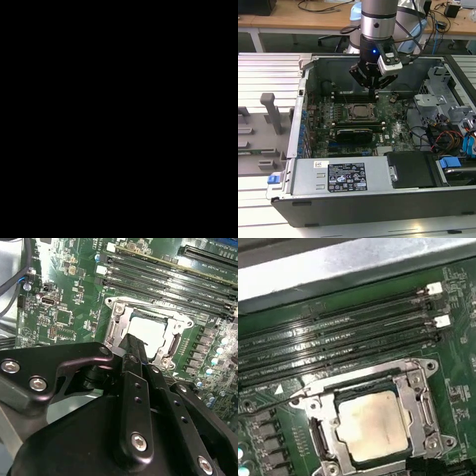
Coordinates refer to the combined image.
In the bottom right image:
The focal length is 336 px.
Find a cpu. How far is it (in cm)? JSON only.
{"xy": [371, 424], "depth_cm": 22.5}
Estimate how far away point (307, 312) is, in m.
0.222
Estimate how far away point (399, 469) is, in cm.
23.4
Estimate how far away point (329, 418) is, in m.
0.224
